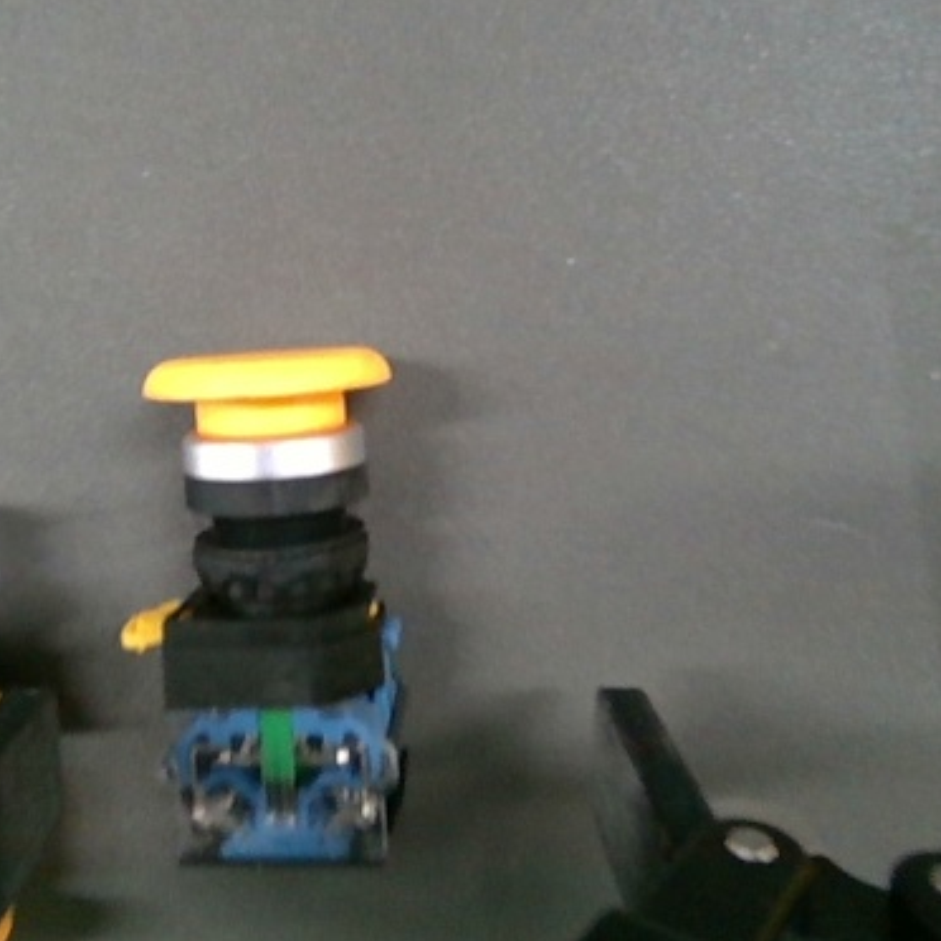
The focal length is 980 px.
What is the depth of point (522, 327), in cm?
17.1
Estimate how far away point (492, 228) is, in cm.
17.2
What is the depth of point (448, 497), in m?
0.17
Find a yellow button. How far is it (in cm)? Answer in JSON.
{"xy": [271, 393], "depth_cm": 14.9}
